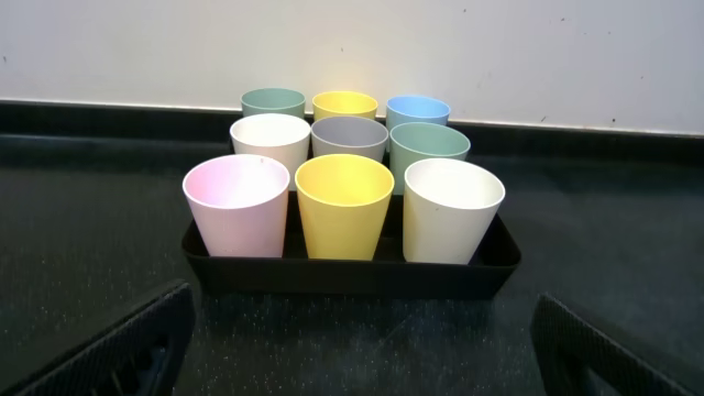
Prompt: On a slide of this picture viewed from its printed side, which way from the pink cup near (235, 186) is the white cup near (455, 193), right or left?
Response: right

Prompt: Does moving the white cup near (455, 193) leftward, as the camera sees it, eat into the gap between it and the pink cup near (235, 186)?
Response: yes

